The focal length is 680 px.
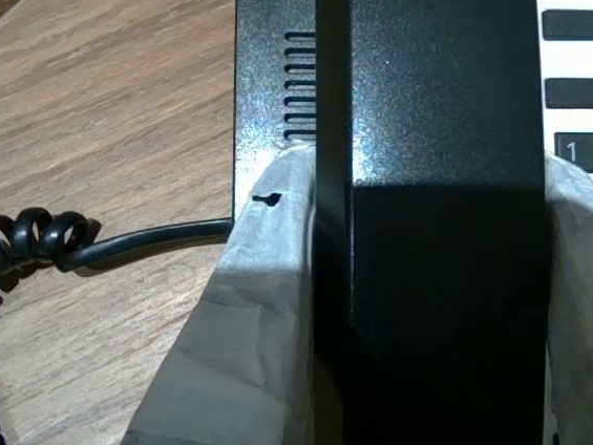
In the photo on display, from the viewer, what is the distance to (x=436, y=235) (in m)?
0.110

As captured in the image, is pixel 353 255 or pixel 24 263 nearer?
pixel 353 255

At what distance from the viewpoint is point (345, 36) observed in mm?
114

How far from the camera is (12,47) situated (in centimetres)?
22.0

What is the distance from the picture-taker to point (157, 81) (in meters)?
0.216

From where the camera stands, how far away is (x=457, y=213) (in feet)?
0.361

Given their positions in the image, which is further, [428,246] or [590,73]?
[590,73]

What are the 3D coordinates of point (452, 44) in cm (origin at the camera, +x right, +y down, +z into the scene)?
(2.7, -3.0, 11.3)

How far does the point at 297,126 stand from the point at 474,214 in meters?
0.063

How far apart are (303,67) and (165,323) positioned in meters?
0.087

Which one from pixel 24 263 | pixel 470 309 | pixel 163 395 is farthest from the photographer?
pixel 24 263

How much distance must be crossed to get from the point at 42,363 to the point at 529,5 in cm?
16.3

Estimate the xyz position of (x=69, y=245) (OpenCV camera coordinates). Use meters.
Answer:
(-0.063, 0.006, 0.197)

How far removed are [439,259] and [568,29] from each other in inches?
3.40

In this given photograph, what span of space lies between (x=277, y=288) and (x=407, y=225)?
0.082 ft

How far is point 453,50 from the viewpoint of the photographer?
0.113m

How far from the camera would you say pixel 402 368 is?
0.357 ft

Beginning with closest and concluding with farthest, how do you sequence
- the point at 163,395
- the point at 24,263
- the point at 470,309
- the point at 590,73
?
the point at 163,395 < the point at 470,309 < the point at 590,73 < the point at 24,263

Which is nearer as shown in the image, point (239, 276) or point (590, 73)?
point (239, 276)

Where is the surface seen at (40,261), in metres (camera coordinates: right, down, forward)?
(-0.074, 0.011, 0.206)

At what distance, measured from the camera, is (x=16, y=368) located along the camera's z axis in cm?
20.2

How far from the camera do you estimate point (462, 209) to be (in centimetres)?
11.0

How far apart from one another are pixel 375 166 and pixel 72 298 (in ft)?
0.412
